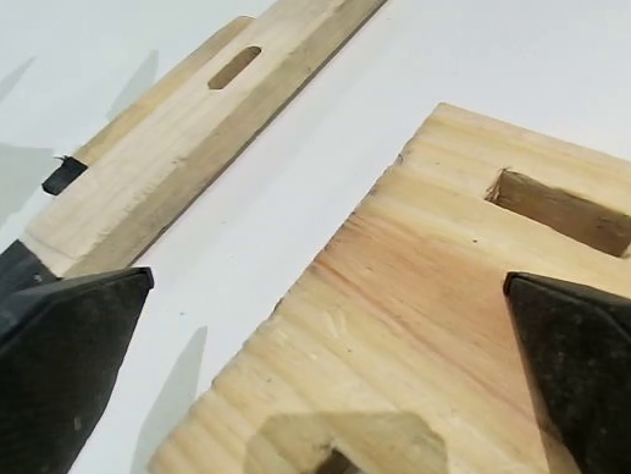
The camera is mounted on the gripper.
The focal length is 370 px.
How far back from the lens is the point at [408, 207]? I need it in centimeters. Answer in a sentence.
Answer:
Relative to the camera, the point at [408, 207] sits at a depth of 11.3 cm.
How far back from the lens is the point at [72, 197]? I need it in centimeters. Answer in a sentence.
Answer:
Relative to the camera, the point at [72, 197] sits at a depth of 15.9 cm.
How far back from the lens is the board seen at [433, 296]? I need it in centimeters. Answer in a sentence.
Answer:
Relative to the camera, the board seen at [433, 296] sits at a depth of 9.6 cm.
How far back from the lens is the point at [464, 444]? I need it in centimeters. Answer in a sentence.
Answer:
Relative to the camera, the point at [464, 444] sits at a depth of 7.6 cm.
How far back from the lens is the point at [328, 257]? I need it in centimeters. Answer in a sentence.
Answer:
Relative to the camera, the point at [328, 257] sits at a depth of 10.9 cm.
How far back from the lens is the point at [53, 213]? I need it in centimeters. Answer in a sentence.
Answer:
Relative to the camera, the point at [53, 213] sits at a depth of 15.7 cm.
